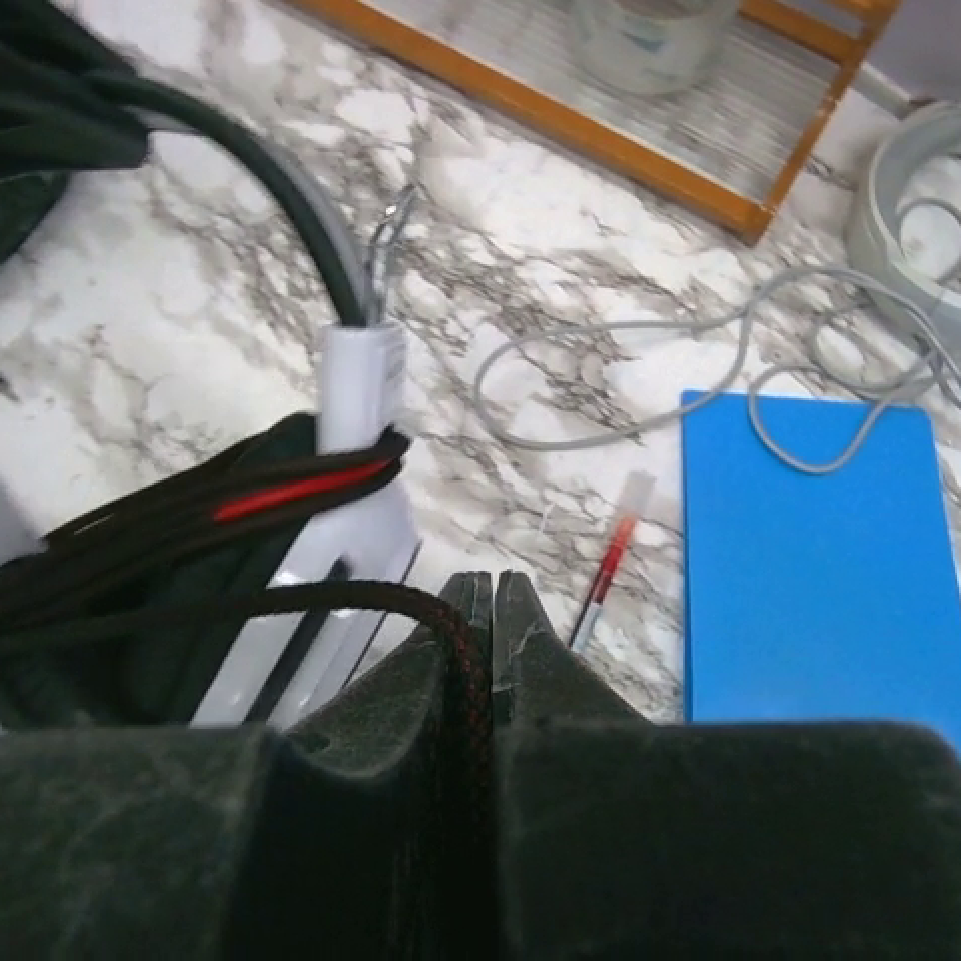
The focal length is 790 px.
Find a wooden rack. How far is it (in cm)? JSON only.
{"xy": [725, 145], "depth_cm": 54.5}
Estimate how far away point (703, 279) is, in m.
0.517
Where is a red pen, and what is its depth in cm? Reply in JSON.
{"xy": [631, 505], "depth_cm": 46.8}
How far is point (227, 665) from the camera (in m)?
0.196
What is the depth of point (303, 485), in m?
0.193
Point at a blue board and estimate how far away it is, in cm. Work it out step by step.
Location: (823, 585)
Opposite edges: (686, 592), (958, 589)
Apparent size = √((958 - 686)² + (592 - 589)²) = 272 px
True size ≈ 16.2 cm
Depth = focal length × true size / apparent size = 790 × 16.2 / 272 = 47.1 cm
